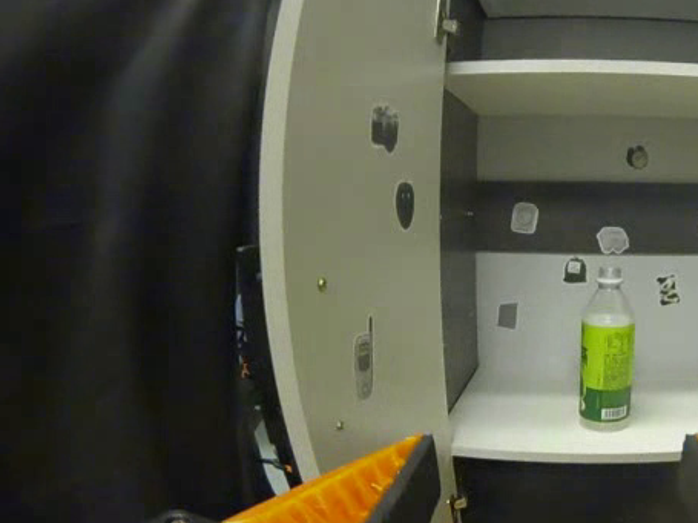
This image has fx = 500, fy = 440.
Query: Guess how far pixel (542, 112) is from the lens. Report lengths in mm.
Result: Its depth is about 616 mm.
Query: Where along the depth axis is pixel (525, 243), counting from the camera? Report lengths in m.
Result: Pixel (525, 243) sits about 0.668 m away.
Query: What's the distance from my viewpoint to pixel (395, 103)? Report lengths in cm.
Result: It's roughly 33.7 cm from the lens.
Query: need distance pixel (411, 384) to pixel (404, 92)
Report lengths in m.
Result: Best guess: 0.258 m.
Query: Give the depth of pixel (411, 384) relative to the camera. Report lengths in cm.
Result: About 38.8 cm from the camera.
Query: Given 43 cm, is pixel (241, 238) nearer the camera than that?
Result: No
